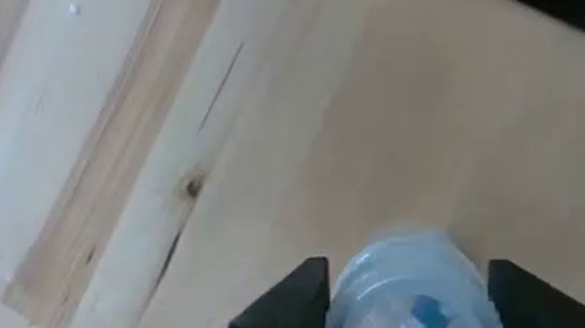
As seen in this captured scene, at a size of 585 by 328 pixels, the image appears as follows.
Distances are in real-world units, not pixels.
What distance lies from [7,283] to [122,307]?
4.2 cm

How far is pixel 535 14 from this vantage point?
139mm

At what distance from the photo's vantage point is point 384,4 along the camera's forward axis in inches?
5.97

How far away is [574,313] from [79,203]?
6.01 inches

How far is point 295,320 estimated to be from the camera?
0.076 metres

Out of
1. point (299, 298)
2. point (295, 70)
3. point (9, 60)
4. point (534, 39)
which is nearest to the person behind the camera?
point (299, 298)

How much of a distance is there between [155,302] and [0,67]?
0.091m

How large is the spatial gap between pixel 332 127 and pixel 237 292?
0.189 ft

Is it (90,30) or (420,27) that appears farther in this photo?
(90,30)

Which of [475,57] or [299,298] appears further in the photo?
[475,57]

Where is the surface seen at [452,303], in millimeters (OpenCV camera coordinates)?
(27, 23, 87)

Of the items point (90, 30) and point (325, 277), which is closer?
point (325, 277)

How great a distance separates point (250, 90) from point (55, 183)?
2.83 inches

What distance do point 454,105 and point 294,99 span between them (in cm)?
4.6

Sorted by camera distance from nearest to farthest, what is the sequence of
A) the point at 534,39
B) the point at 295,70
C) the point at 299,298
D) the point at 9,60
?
the point at 299,298
the point at 534,39
the point at 295,70
the point at 9,60

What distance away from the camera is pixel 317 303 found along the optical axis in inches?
3.29

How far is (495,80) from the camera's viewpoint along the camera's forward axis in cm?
14.3

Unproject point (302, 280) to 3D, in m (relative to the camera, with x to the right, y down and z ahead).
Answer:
(0.002, 0.020, 0.092)

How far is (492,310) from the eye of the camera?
89 millimetres

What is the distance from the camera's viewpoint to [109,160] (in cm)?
17.8

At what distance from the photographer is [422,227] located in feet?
0.488

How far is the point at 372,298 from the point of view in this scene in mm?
89

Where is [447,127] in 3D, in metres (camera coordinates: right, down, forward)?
(0.043, -0.010, 0.147)
